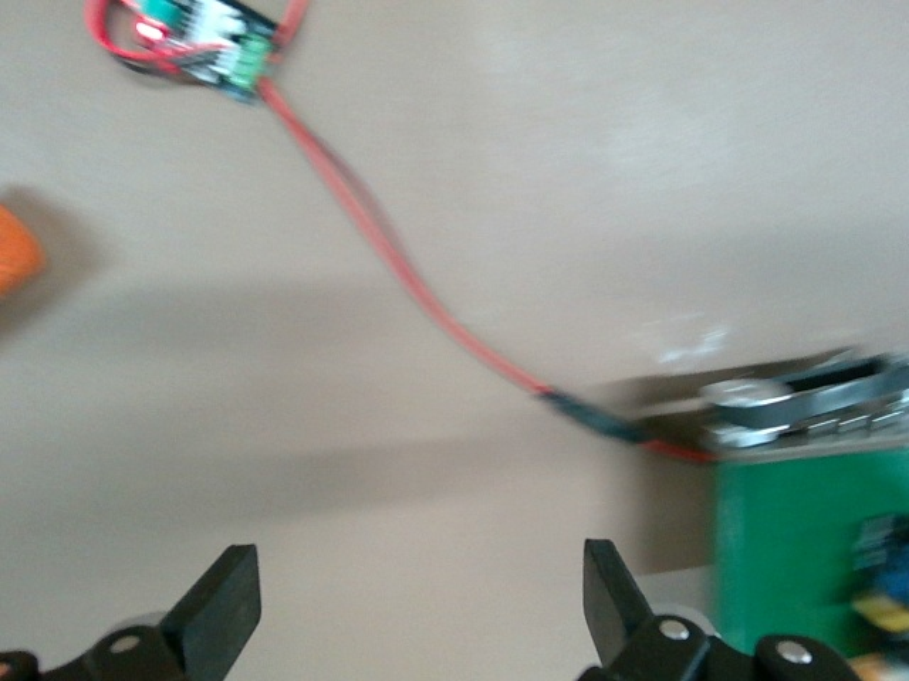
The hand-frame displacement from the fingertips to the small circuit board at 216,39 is 0.088 m to the left, 0.181 m up and 0.072 m forward.
